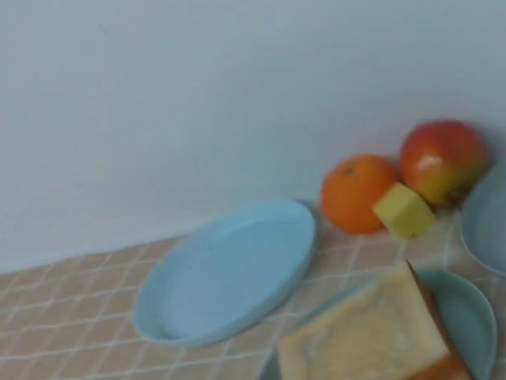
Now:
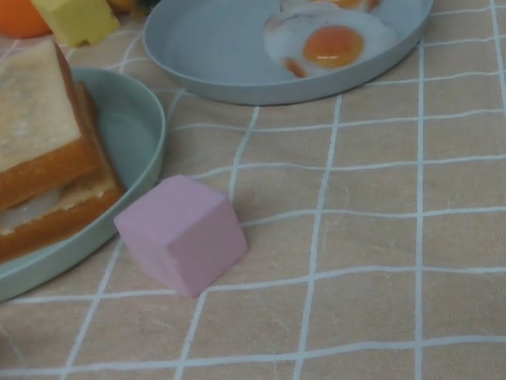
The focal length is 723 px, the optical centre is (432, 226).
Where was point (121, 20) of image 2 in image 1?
[437, 214]
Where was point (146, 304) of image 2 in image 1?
out of view
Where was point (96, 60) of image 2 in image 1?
[424, 251]
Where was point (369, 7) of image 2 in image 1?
out of view
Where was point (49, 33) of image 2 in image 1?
[384, 228]
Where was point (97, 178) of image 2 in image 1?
[456, 372]
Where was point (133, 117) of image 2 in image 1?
[464, 307]
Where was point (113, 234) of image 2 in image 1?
out of view
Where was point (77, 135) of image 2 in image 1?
[445, 350]
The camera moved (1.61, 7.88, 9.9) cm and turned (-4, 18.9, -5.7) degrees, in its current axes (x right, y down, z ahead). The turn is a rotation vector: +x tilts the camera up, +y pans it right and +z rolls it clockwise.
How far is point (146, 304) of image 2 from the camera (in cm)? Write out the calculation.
Match in image 1: out of view, so can't triangulate
Estimated depth ≈ 31.8 cm
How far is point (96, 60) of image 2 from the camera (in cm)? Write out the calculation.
Match in image 1: (424, 251)
Lens distortion: small
With the camera's turn undone = (424, 251) rotated by (4, -18.9, 5.7) degrees = (176, 187)
Disparity in y = 187 − 60 = 127 px
Pixels from centre = 187 − 226 = -39 px
Depth = (focal length × move down − pixels from centre × move ahead) / disparity = (723 × 7.88 − (-39) × 9.9) / 127 = (5697.24 − (-386.1)) / 127 = 6083.34 / 127 = 47.9 cm
